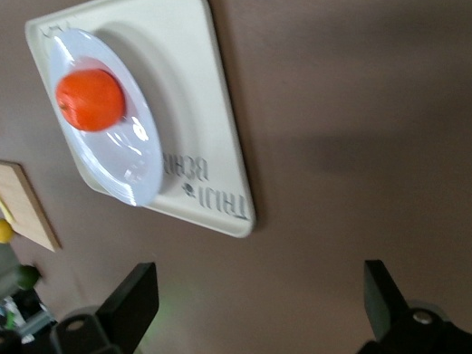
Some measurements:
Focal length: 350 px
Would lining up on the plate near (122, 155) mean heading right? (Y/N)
N
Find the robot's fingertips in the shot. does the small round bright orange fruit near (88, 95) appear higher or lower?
The small round bright orange fruit near (88, 95) is higher in the shot.
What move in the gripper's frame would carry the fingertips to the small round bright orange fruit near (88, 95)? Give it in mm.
The TCP reaches the small round bright orange fruit near (88, 95) after a tool-frame translation of 201 millimeters to the left, 81 millimeters up and 229 millimeters forward.
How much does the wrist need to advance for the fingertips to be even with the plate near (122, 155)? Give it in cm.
Close to 32.9 centimeters.
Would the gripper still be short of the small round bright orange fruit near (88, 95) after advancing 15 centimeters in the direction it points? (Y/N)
Y
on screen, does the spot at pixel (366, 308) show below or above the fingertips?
In the picture, the spot at pixel (366, 308) is below the fingertips.
